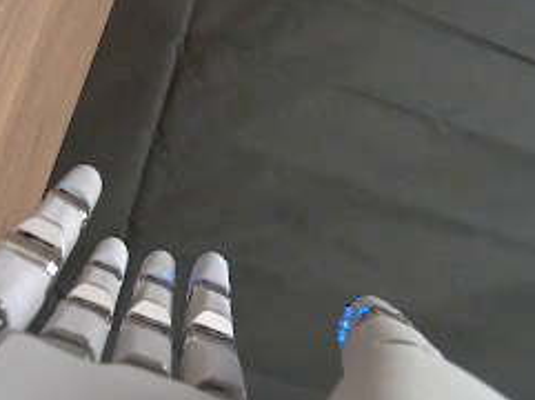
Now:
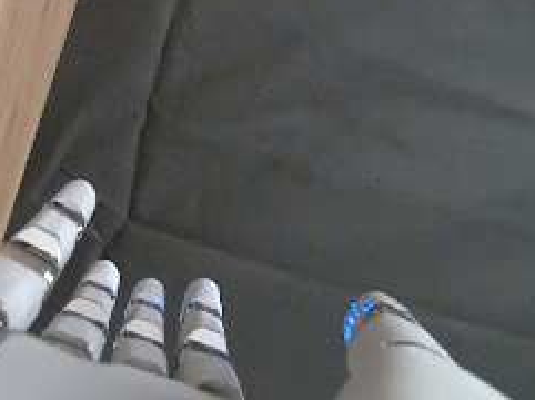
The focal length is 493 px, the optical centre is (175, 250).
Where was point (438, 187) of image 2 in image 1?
[401, 293]
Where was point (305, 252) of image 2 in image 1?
[281, 357]
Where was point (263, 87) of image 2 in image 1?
[233, 204]
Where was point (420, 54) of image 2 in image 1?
[373, 175]
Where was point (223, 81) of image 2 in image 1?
[197, 198]
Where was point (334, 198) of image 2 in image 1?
[305, 305]
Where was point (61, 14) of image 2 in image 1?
[50, 143]
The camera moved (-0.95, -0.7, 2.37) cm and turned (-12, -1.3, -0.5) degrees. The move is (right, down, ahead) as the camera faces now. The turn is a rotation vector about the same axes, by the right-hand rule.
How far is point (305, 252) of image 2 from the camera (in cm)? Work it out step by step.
Same point in image 1: (281, 357)
Lens distortion: small, but non-square pixels can throw off triangulation
Estimated depth ≈ 50.4 cm
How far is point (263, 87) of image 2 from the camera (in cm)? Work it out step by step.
Same point in image 1: (233, 204)
Lens distortion: small, but non-square pixels can throw off triangulation
Estimated depth ≈ 46.3 cm
